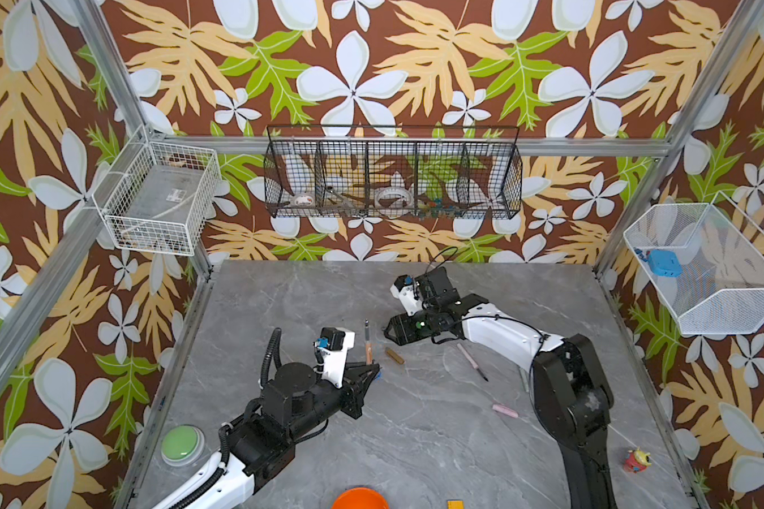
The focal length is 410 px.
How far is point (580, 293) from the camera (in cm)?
117.5
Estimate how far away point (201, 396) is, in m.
0.980
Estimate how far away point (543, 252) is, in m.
1.235
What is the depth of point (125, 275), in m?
0.890
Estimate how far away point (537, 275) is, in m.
1.230
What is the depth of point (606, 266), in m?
1.228
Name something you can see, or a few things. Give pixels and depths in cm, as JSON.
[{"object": "black wire basket", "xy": [382, 171], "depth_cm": 98.8}, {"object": "green push button", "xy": [180, 442], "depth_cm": 88.1}, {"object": "blue object in basket", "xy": [662, 262], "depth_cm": 87.4}]
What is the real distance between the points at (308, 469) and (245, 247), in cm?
67.1
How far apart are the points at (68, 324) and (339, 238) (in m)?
0.675
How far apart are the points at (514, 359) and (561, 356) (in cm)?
7.0
